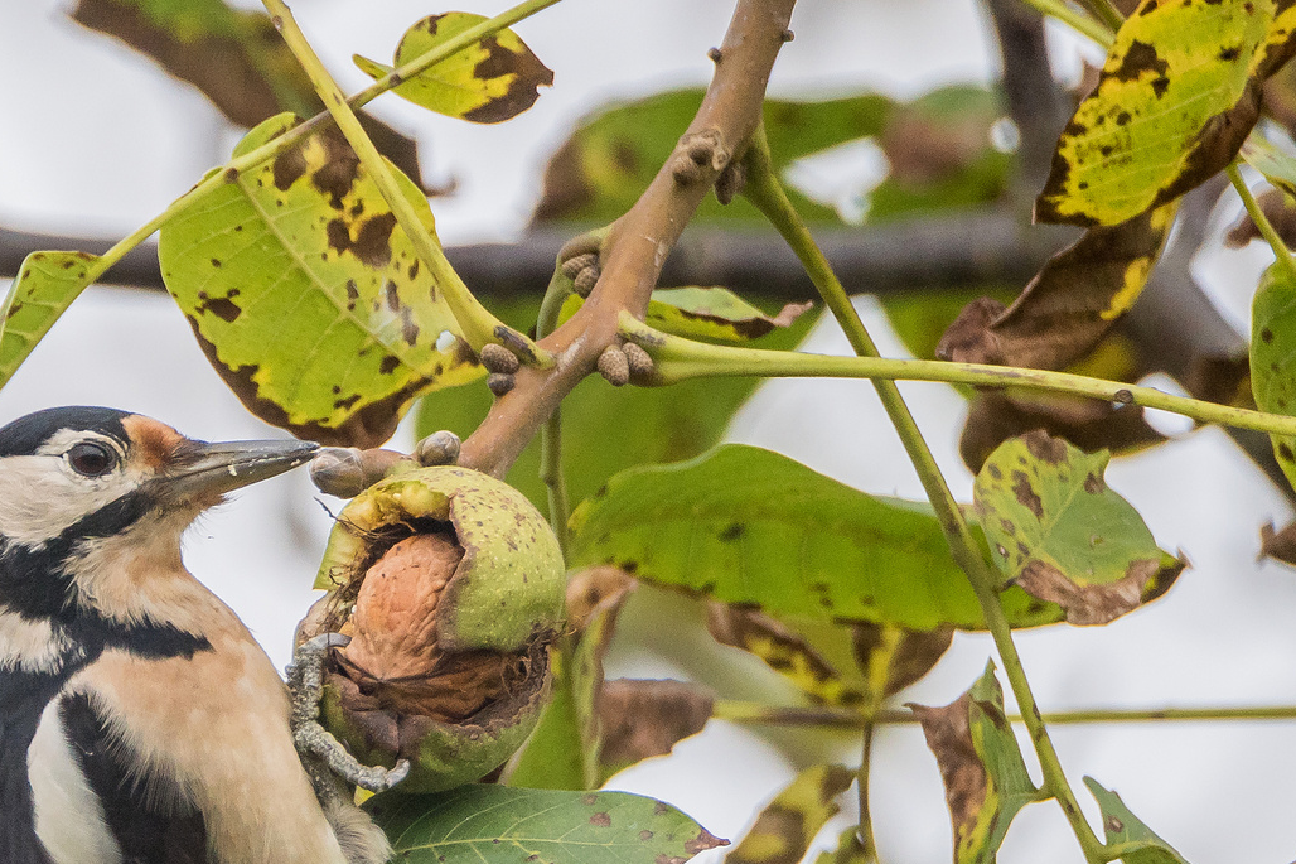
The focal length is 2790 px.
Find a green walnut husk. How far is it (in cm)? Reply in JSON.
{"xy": [436, 622], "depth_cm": 45.9}
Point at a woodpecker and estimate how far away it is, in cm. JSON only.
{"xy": [146, 748], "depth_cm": 55.2}
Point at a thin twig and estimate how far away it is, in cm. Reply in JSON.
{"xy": [972, 565], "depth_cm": 50.3}
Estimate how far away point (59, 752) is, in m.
0.560
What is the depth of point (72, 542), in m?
0.605
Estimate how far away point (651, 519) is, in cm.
54.1
